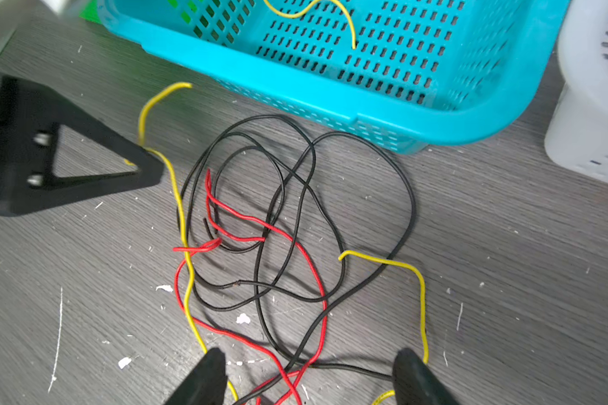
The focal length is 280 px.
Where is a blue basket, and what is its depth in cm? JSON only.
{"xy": [458, 9], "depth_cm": 23.8}
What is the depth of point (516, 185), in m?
0.198
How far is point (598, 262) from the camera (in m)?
0.177
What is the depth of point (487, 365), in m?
0.175
